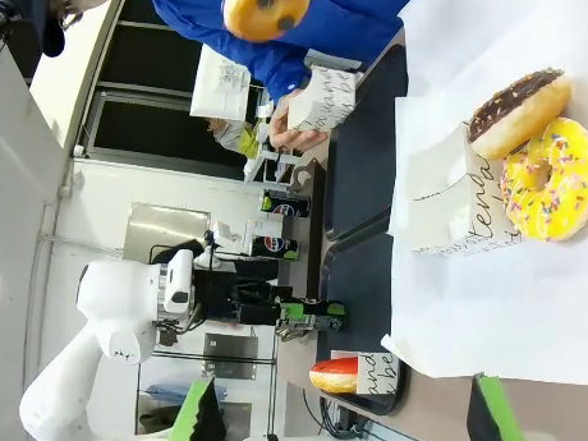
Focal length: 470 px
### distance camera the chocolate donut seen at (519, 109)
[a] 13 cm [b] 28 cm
b

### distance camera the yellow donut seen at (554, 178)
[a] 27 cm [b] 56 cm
a

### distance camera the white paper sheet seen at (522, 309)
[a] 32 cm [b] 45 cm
a

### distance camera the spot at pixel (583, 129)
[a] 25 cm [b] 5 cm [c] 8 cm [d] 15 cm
a

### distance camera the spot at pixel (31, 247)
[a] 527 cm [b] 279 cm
b

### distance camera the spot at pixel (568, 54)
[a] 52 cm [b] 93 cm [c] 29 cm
c

